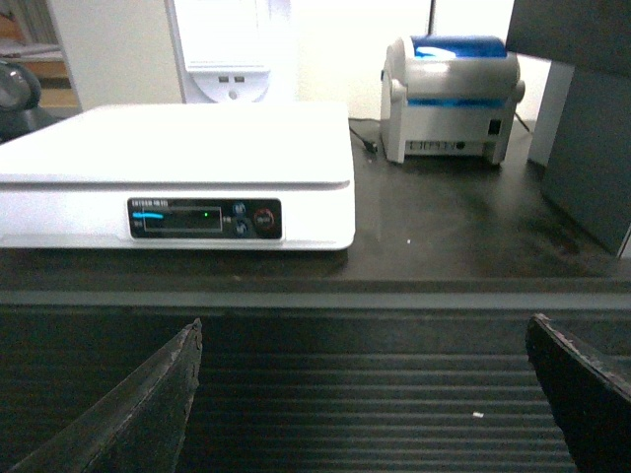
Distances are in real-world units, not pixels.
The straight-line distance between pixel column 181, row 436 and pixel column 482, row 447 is 17 inches.
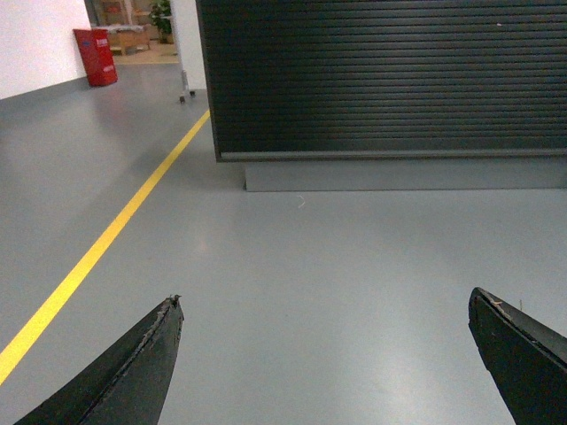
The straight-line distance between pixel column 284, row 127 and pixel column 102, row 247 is 28 inches.
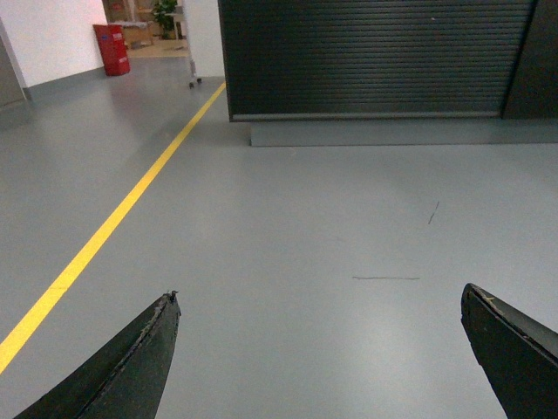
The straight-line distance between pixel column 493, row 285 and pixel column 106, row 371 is 37 inches.
